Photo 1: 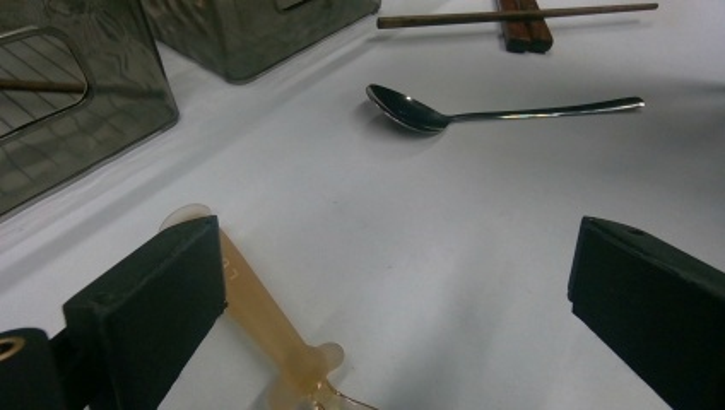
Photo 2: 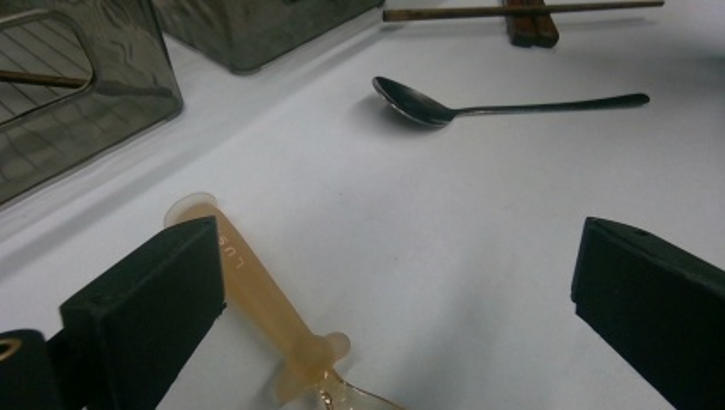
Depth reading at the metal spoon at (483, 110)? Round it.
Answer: 9 in.
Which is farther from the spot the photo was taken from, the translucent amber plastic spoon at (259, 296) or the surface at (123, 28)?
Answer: The surface at (123, 28).
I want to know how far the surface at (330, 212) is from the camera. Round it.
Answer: 6 in.
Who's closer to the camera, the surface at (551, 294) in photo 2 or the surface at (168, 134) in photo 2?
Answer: The surface at (551, 294) in photo 2.
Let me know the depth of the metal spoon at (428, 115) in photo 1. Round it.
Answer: 8 in.
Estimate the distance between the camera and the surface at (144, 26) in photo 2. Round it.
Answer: 6 in.
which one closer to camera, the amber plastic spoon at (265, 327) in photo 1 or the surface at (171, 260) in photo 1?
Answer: The surface at (171, 260) in photo 1.
